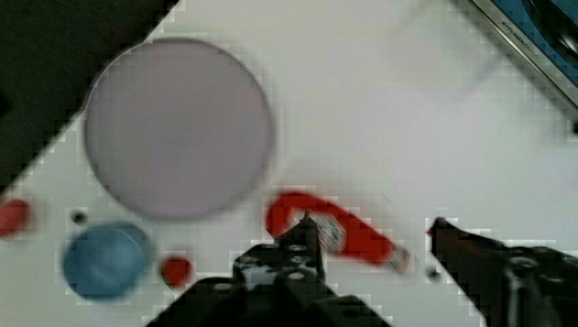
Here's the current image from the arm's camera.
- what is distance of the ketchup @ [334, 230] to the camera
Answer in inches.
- 22.0 inches
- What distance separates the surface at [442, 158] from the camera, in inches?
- 23.1 inches
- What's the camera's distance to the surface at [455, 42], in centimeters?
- 58.5 centimeters
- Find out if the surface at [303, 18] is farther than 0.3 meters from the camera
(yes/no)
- yes
